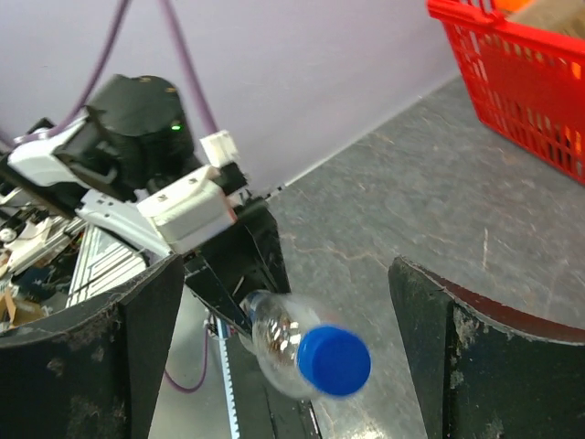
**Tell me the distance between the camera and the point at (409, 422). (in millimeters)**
414 mm

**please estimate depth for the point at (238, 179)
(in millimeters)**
217 mm

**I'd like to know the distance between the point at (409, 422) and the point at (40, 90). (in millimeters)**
772 mm

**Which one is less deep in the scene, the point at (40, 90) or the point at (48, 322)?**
The point at (48, 322)

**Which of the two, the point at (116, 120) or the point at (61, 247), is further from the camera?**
The point at (61, 247)

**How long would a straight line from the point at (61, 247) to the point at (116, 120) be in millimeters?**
1229 mm

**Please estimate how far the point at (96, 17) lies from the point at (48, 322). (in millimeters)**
668 mm

